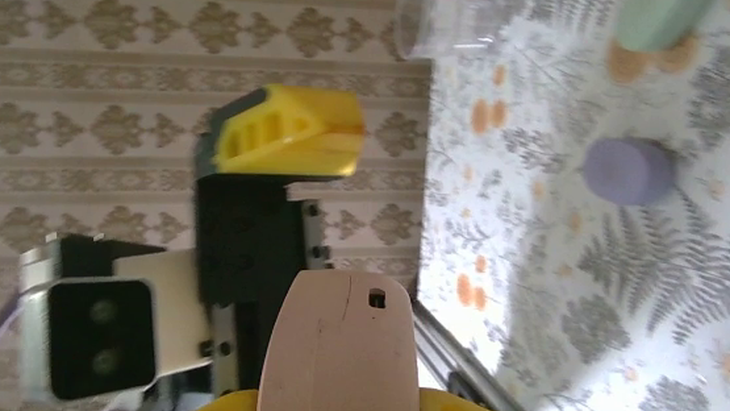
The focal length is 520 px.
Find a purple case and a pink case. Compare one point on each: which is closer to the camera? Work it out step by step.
Purple case: pixel (626, 169), depth ≈ 32.7 cm
Pink case: pixel (338, 406), depth ≈ 8.2 cm
Compare the depths: 8.2 < 32.7
Closer: pink case
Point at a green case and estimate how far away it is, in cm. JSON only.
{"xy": [667, 0], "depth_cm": 29.3}
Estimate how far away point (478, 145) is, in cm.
57.4
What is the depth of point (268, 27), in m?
0.72
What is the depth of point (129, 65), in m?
0.70
